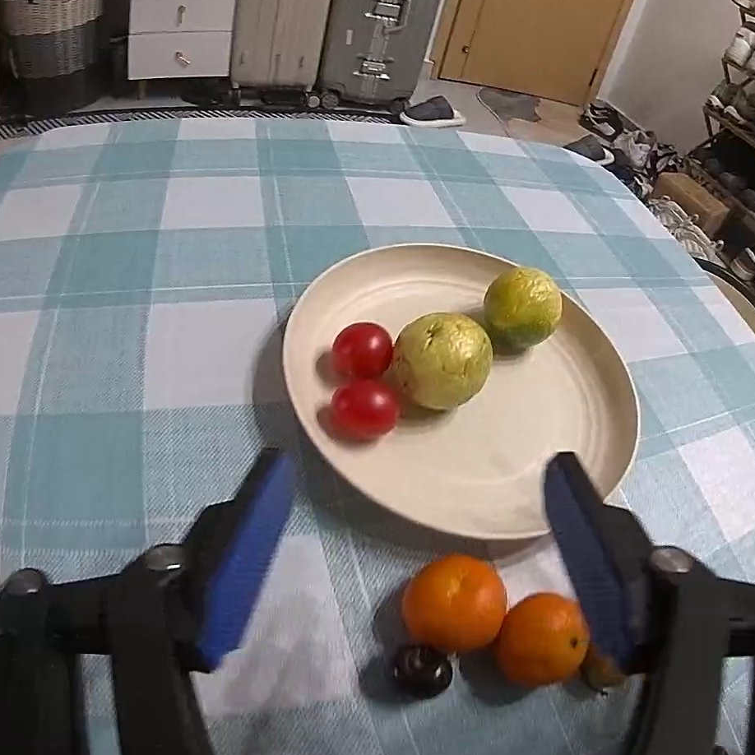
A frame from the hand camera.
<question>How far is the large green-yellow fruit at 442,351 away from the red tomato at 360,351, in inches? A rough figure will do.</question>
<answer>2</answer>
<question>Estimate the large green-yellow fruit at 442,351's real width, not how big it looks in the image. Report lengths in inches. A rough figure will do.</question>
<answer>2</answer>
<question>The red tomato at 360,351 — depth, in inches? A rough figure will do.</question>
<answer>11</answer>
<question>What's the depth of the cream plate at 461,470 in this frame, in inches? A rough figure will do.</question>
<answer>11</answer>
